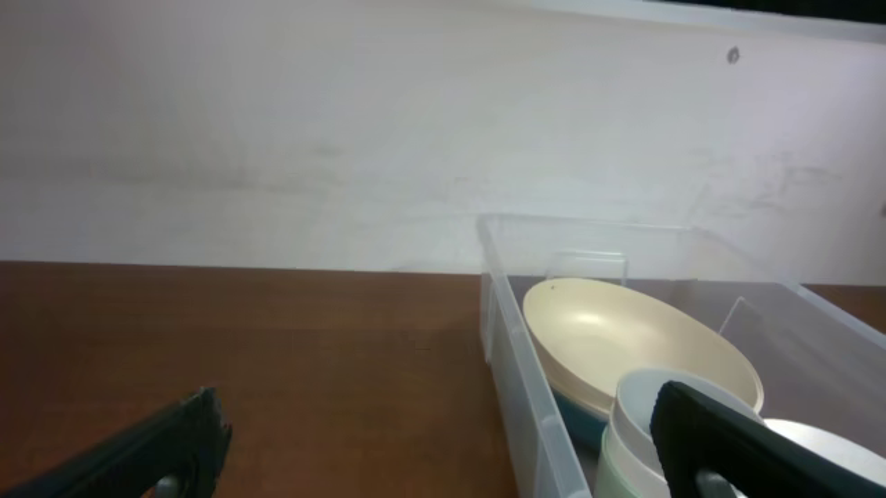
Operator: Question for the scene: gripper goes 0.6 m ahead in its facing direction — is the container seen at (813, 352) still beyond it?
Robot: No
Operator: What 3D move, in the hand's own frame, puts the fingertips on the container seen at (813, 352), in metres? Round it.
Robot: 0.31 m to the right, 0.17 m down, 0.23 m forward
